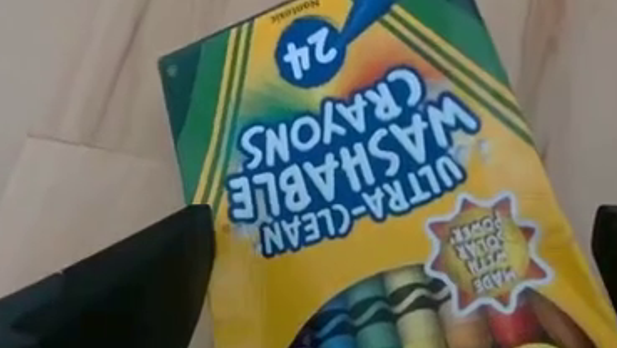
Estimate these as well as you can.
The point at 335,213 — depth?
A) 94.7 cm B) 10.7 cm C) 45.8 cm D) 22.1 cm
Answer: B
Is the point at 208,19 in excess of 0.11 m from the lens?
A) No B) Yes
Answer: B
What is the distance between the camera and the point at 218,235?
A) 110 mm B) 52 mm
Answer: A
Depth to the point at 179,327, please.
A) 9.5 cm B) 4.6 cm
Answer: A
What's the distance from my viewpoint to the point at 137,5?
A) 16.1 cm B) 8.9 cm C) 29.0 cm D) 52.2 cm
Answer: A
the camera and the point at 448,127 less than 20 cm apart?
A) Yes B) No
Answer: A
